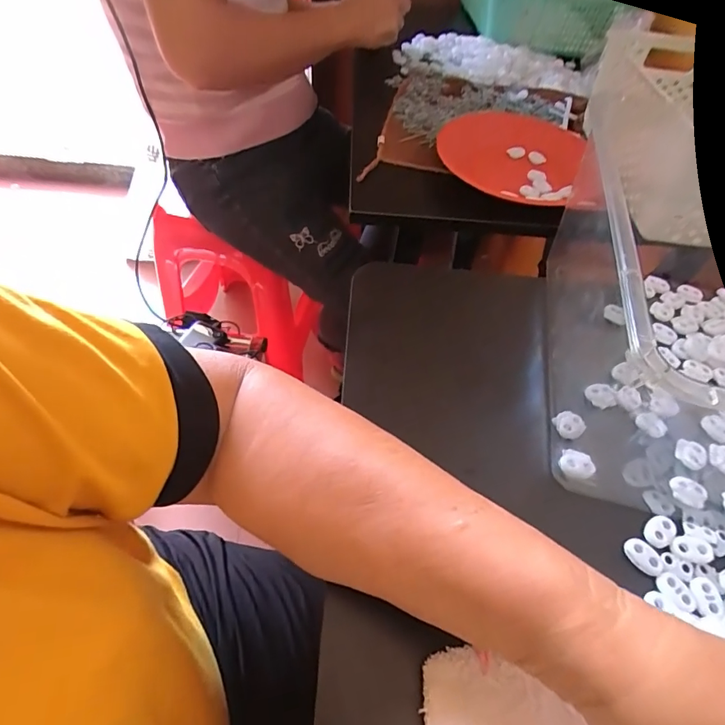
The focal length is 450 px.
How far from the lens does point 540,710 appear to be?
211 millimetres

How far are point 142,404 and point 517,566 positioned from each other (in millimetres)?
179

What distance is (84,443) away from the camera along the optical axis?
0.189m

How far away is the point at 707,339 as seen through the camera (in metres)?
0.392

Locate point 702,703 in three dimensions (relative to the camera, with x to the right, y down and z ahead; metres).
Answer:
(0.105, 0.105, 0.137)

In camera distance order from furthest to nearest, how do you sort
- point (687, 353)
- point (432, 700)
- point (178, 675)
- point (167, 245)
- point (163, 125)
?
point (167, 245) > point (163, 125) > point (687, 353) > point (178, 675) > point (432, 700)

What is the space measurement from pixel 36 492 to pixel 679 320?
1.581 ft

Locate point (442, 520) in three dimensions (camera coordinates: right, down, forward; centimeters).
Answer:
(3.5, 7.0, 19.8)

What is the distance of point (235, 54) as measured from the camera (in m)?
0.563

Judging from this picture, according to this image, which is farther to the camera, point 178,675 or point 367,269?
point 367,269

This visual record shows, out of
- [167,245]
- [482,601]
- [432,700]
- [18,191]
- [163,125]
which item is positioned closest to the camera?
[482,601]

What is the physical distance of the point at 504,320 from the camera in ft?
1.523

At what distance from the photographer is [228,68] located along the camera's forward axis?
602 millimetres

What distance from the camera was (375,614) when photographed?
241mm

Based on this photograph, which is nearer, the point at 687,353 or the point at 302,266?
the point at 687,353

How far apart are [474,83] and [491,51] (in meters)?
0.115

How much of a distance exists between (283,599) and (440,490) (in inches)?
10.78

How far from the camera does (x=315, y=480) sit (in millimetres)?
223

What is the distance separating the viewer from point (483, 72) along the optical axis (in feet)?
2.405

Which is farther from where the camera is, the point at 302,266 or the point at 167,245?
the point at 167,245

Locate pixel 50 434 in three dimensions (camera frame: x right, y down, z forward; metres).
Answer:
(-0.124, 0.029, 0.177)

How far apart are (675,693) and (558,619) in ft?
0.120

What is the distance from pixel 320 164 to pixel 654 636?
832 mm
